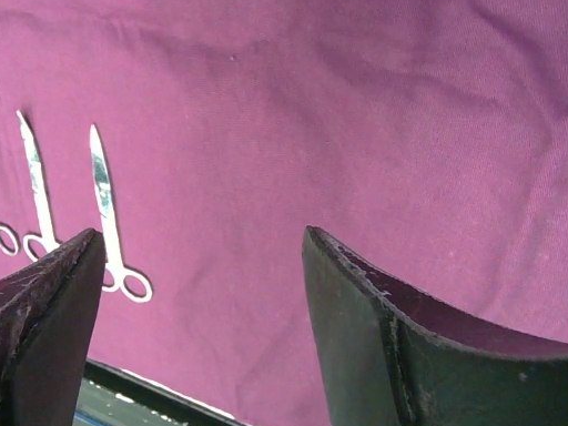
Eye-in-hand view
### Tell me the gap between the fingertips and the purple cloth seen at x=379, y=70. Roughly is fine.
Approx. 4 in.

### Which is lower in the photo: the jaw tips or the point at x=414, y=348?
The point at x=414, y=348.

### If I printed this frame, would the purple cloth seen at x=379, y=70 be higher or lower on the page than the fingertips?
Higher.

